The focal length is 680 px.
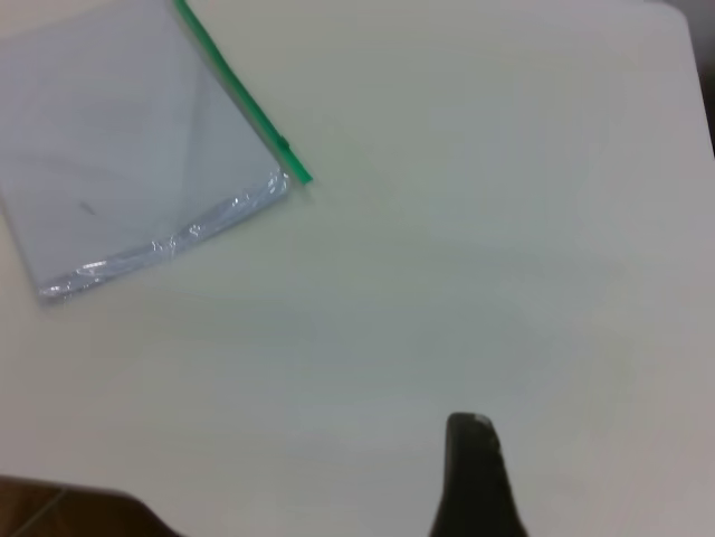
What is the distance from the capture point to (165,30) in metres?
0.66

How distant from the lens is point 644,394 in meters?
0.49

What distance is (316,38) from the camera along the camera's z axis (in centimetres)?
65.5

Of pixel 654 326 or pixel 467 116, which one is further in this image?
pixel 467 116

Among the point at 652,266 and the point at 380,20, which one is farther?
the point at 380,20

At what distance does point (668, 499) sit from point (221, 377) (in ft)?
1.04

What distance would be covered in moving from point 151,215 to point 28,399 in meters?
0.17

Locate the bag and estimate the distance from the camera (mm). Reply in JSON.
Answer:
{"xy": [134, 147], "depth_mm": 592}

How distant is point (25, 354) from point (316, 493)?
237 mm

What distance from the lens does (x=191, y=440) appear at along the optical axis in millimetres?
473

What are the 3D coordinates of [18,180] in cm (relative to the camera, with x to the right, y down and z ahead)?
(-27.8, -7.8, 57.3)

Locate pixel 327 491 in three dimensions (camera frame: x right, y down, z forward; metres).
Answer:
(-0.016, 0.146, 0.458)

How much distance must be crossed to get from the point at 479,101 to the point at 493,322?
22.1cm

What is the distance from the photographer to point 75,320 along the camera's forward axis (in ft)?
1.68

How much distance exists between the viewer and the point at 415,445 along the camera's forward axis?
0.47 meters

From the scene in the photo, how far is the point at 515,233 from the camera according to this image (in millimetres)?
555

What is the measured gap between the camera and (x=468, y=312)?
521mm
